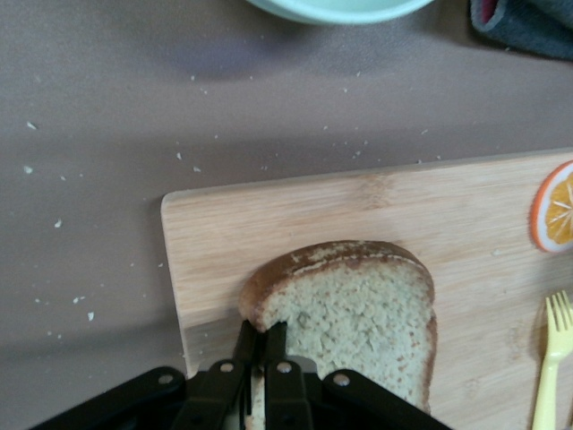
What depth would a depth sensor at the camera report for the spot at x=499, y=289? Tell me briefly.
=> It's 215 millimeters away.
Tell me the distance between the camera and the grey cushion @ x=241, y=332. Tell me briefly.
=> I can't spot any grey cushion.
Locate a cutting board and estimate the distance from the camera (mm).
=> x=295, y=214, 158 millimeters
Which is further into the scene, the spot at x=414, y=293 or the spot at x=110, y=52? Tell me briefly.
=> The spot at x=414, y=293 is farther.
